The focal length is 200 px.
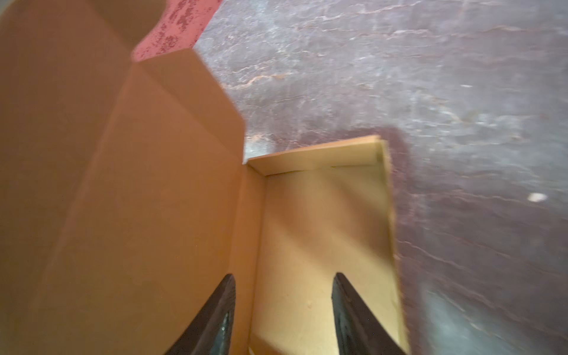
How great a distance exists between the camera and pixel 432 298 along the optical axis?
14.7cm

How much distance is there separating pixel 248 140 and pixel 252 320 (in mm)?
213

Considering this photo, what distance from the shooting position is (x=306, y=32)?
316 mm

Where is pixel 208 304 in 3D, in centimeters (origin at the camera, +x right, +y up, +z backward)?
(-2.6, -4.6, -7.3)

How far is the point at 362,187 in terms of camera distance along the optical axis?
196mm

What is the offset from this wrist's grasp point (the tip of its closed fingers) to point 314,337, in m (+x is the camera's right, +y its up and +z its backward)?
(0.031, -0.085, -0.080)

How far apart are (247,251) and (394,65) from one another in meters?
0.25

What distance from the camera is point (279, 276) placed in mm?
208

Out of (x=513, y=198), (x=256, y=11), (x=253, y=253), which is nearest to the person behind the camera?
(x=513, y=198)

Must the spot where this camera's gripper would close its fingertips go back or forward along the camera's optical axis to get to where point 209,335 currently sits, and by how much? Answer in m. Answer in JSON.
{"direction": "back", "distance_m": 0.030}

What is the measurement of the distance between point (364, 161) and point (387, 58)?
12.3 cm

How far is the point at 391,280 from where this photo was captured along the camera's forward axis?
0.530 ft

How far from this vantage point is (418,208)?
0.17 m

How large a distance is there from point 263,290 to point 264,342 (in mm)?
42

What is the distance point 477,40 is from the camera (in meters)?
0.19

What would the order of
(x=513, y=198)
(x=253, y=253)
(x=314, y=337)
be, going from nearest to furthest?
(x=513, y=198), (x=314, y=337), (x=253, y=253)

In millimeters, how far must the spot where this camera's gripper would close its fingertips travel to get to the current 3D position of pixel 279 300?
127

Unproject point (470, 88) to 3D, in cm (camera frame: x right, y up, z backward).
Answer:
(16.9, 7.0, -17.7)

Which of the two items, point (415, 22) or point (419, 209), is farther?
point (415, 22)

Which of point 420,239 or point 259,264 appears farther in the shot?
point 259,264

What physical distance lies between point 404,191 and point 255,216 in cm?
15.2

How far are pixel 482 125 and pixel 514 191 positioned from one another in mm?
54

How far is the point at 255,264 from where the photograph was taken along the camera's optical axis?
0.22 metres

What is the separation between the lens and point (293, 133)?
0.26 m

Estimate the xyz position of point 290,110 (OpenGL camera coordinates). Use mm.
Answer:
(14, 80, -278)

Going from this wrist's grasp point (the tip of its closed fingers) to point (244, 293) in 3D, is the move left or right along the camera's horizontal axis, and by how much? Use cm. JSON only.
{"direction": "left", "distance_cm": 3.6}

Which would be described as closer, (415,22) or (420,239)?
(420,239)
